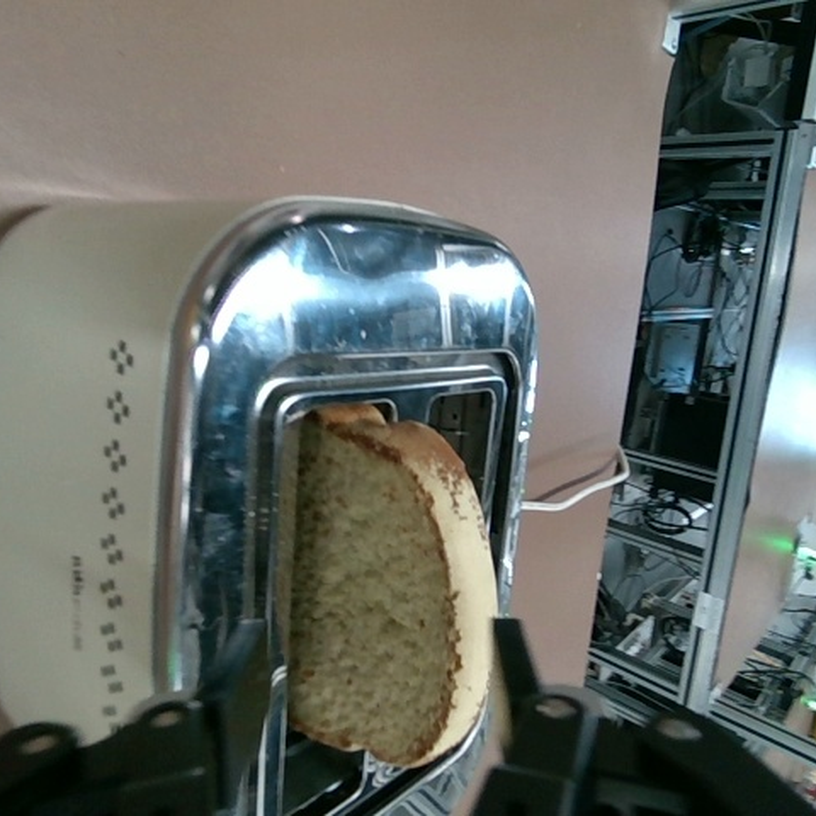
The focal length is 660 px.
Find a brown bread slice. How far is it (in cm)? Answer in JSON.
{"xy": [378, 595], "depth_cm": 17.8}
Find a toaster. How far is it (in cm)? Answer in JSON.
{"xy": [80, 493], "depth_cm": 18.6}
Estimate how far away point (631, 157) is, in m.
0.639
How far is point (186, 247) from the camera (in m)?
0.160
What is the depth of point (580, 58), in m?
0.542
